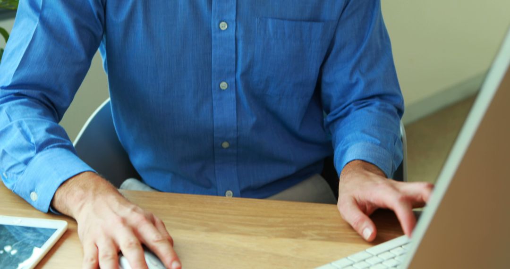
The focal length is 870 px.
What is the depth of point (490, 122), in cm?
73.8
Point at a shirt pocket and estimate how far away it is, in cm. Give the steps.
Location: (289, 55)
Opposite edges: (260, 92), (316, 21)
Size in pixels = √((316 − 260)² + (92 − 21)²) = 90 px
Physical size ≈ 15.0 cm
Depth = focal length × physical size ÷ size in pixels = 870 × 15.0 ÷ 90 = 145.0 cm
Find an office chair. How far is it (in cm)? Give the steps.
Location: (119, 162)
Opposite edges: (73, 144), (405, 172)
Size in pixels = √((405 − 73)² + (172 − 144)²) = 333 px
Physical size ≈ 57.7 cm
Depth = focal length × physical size ÷ size in pixels = 870 × 57.7 ÷ 333 = 150.7 cm
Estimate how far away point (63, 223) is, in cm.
113.6
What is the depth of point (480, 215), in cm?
78.1
